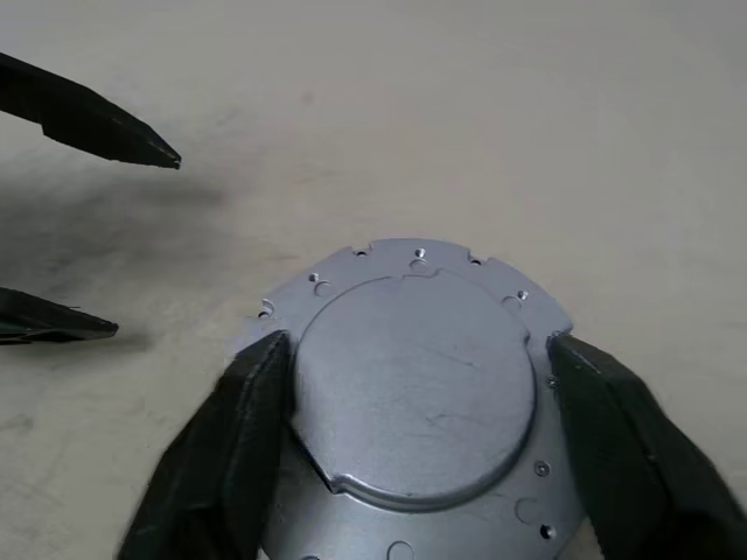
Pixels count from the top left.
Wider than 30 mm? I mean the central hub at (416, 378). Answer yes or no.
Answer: yes
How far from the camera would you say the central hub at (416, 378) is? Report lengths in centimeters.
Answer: 9.9 cm
